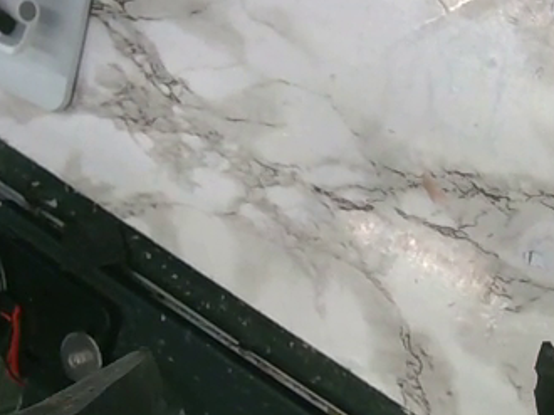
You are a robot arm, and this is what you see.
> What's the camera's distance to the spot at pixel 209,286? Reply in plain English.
Seen from the camera, the spot at pixel 209,286 lies at a depth of 0.346 m.
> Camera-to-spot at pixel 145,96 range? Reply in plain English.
From the lens, the spot at pixel 145,96 is about 0.347 m away.
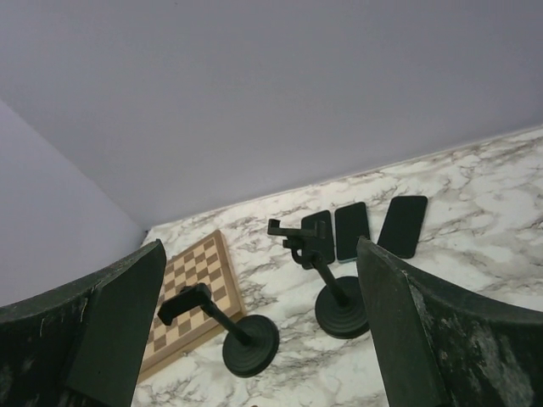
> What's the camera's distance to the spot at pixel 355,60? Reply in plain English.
Seen from the camera, the spot at pixel 355,60 lies at a depth of 0.641 m.
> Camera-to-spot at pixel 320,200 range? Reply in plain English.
From the lens, the spot at pixel 320,200 is about 0.806 m away.
